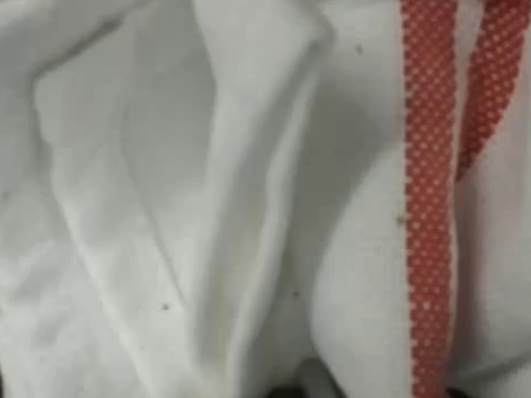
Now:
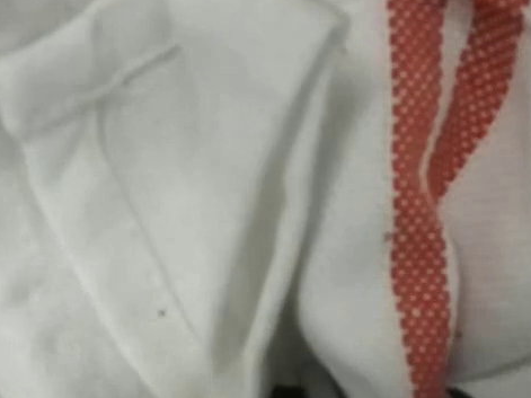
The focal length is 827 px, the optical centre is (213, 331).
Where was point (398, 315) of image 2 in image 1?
moved
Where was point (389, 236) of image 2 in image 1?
moved
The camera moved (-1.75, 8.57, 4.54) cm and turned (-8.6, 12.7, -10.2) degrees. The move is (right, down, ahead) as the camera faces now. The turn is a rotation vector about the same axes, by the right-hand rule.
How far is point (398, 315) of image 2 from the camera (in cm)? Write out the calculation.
Same point in image 1: it moved, so can't triangulate
Depth ≈ 14.0 cm
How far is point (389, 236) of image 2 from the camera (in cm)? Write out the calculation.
Same point in image 1: it moved, so can't triangulate
Depth ≈ 13.9 cm
